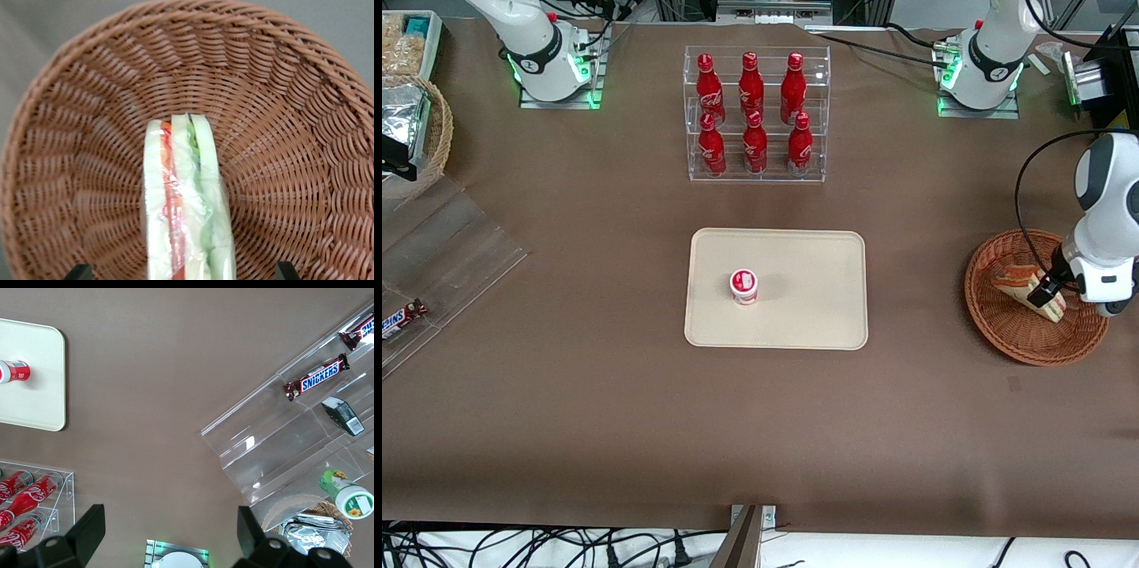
Q1. How far apart are the sandwich at (187,237) and the spot at pixel (280,272) in real space, point to point? Report lengths in centimeters.
A1. 5.7 centimeters

Q2. How far apart are the spot at pixel (305,166) and the spot at pixel (79,140) in real space, point to point? Report lengths in centimeters.
A2. 19.4 centimeters

Q3. How far apart are the spot at pixel (114,101) and the spot at pixel (361,2) in real space, point to point? Report lengths in centimeters.
A3. 22.3 centimeters

